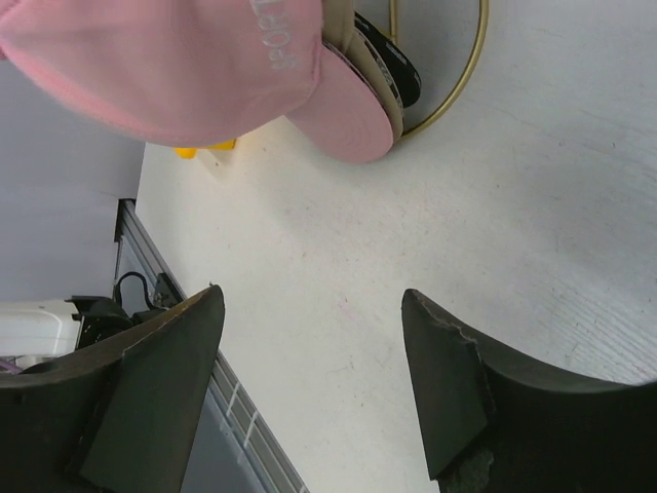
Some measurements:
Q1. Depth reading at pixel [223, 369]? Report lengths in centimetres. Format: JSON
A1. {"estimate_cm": 52.4}

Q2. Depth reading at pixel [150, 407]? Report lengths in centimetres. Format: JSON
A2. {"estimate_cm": 8.9}

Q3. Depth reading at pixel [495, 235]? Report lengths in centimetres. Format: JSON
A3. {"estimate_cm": 25.0}

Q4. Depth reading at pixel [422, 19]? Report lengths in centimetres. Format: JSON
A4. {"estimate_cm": 28.0}

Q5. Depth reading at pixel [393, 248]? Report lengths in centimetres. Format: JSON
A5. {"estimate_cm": 30.9}

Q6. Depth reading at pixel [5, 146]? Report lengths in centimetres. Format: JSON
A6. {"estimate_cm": 62.0}

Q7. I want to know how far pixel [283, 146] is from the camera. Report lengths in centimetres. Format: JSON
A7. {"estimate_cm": 40.2}

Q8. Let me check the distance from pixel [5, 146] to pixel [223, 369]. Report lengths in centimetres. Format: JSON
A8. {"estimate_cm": 49.4}

